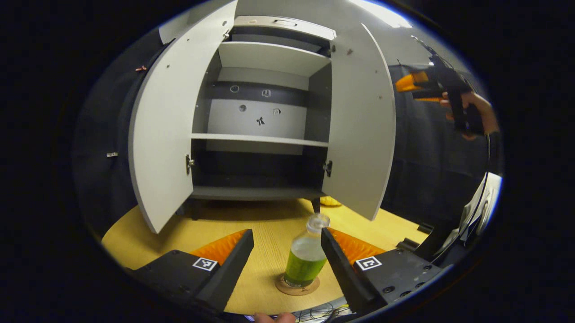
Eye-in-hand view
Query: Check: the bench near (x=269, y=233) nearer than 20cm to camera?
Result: No
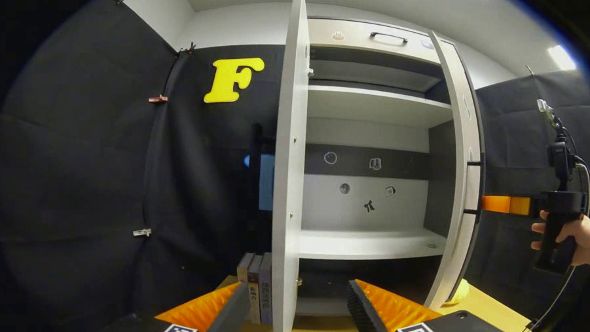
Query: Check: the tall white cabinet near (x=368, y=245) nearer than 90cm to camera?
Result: Yes
